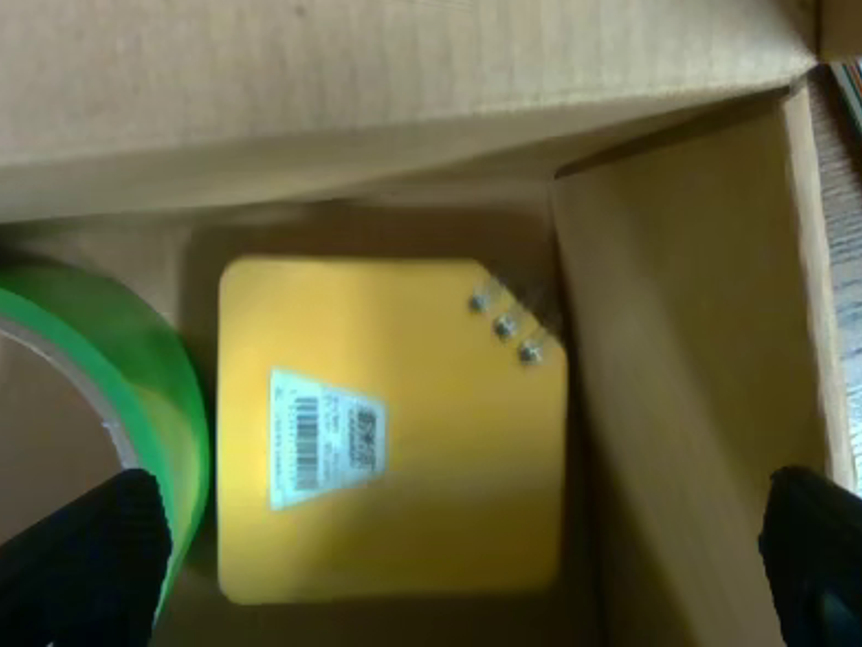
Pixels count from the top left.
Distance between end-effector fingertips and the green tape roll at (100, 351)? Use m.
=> Around 0.075 metres, I'd say.
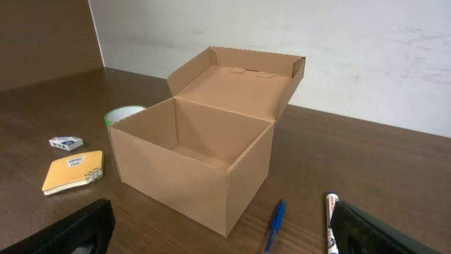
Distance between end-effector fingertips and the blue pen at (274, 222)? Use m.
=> Around 0.223 metres, I'd say.
